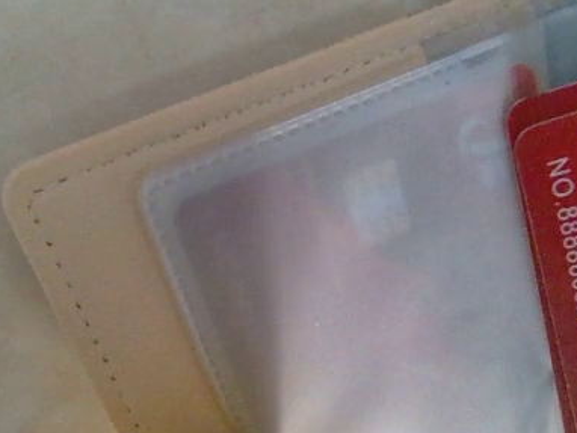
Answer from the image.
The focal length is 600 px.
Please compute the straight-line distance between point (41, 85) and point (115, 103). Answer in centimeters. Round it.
Roughly 1 cm.
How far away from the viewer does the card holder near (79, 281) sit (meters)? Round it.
Estimated at 0.08 m.
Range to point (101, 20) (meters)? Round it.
Close to 0.07 m.
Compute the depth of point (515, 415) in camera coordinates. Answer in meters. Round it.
Close to 0.11 m.
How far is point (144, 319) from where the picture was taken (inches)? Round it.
Depth: 3 in.
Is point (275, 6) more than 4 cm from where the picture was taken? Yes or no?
Yes.
